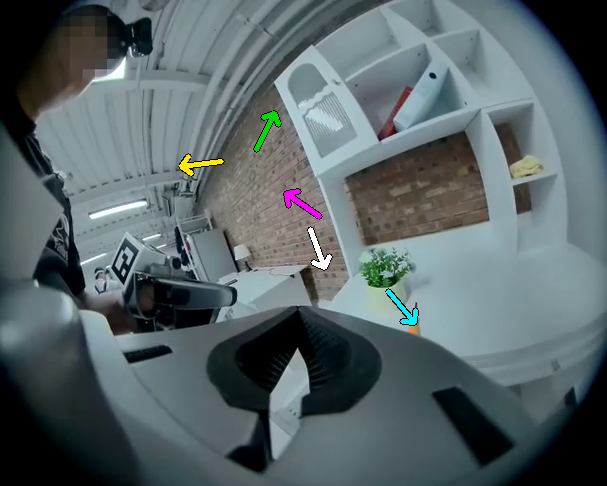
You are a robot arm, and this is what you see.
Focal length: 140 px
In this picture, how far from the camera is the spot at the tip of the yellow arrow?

212.5 centimeters.

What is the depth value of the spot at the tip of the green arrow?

101.7 centimeters from the camera.

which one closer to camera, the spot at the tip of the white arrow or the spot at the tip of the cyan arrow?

Closer: the spot at the tip of the cyan arrow

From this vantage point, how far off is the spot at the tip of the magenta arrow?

Maybe 119.9 centimeters.

